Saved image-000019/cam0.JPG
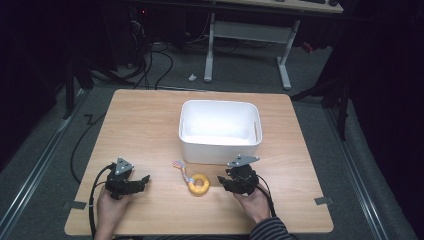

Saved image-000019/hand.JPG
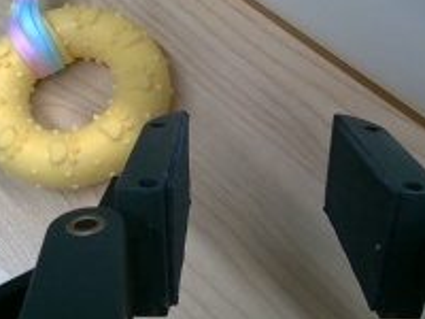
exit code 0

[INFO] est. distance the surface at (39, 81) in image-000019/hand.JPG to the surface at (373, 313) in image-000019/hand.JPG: 14 cm
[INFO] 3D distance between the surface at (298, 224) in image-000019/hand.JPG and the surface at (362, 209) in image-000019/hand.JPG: 6 cm
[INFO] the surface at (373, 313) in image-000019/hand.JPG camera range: 14 cm
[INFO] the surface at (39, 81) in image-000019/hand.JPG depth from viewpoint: 18 cm
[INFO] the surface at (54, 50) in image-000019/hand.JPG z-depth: 16 cm
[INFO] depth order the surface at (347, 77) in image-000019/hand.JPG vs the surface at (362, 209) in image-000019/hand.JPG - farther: the surface at (347, 77) in image-000019/hand.JPG
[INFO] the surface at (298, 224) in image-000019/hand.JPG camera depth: 15 cm
